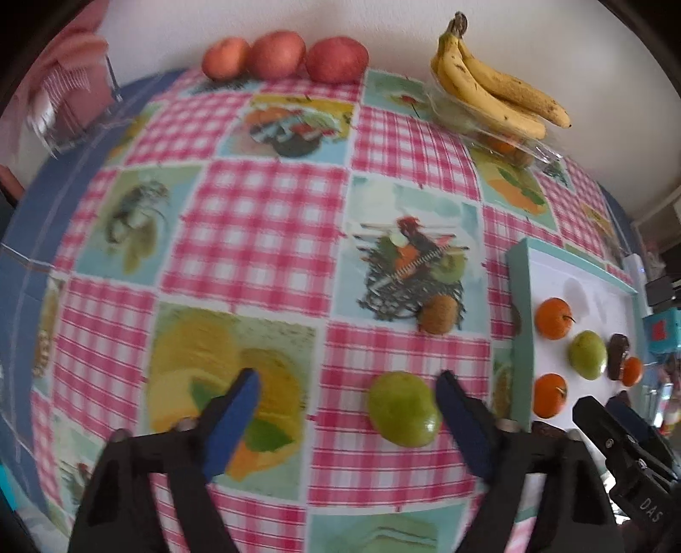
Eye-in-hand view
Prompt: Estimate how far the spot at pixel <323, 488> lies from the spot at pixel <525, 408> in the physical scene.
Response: Approximately 14.7 cm

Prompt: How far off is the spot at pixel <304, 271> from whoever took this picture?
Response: Approximately 17.3 cm

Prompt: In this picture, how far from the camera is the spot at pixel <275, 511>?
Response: Approximately 12.3 cm

